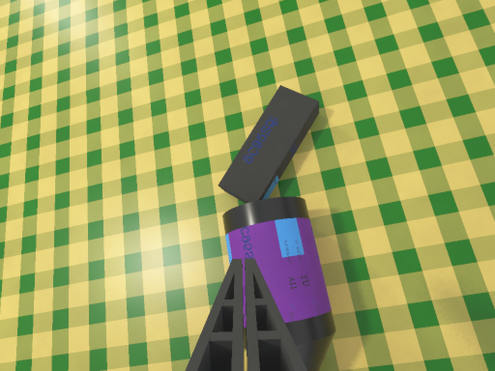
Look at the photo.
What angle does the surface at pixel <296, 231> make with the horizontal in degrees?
43
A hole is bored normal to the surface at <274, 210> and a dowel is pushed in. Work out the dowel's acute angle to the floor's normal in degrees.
19
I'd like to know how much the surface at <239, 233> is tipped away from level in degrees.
31
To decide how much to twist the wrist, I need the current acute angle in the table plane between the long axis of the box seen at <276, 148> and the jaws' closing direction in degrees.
57
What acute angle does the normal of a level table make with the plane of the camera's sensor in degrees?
70
